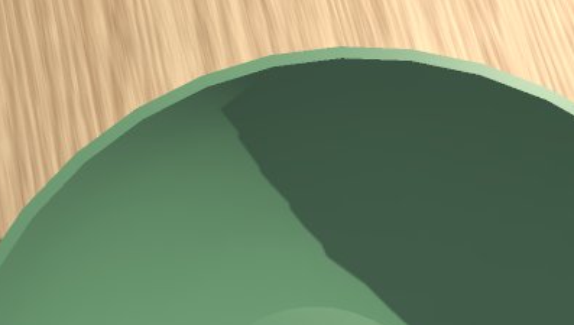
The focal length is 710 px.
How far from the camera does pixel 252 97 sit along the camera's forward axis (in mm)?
181

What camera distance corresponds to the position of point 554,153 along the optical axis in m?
0.20

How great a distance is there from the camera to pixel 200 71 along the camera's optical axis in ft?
0.77

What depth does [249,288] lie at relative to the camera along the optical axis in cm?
21.6

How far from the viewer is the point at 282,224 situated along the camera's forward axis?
0.21 metres

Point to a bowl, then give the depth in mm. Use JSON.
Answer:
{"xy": [365, 305], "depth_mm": 223}

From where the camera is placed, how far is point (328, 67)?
17.7 cm

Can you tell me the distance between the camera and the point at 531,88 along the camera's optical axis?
182 mm

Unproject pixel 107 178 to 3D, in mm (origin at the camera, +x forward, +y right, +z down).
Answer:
(171, -44, 4)

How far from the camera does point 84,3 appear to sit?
0.23m

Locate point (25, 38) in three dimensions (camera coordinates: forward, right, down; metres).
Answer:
(0.225, -0.086, -0.041)
